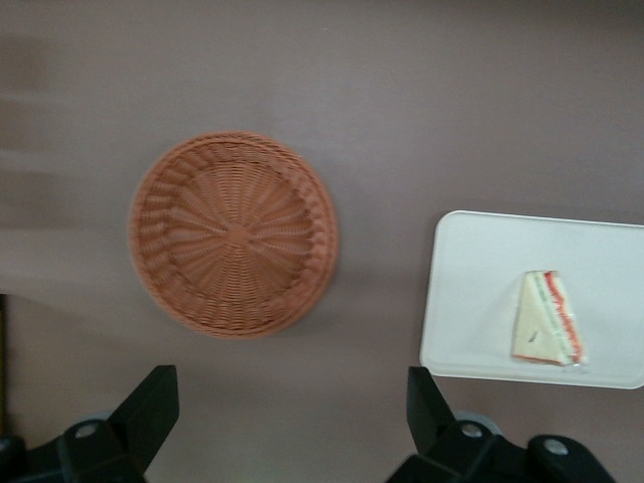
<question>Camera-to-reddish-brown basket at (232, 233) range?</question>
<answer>22.9 inches</answer>
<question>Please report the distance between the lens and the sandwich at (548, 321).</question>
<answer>21.5 inches</answer>
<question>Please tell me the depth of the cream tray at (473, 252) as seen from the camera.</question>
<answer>23.5 inches</answer>
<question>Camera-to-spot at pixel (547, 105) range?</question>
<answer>22.4 inches</answer>
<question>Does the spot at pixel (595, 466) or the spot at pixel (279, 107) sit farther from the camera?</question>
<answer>the spot at pixel (279, 107)</answer>
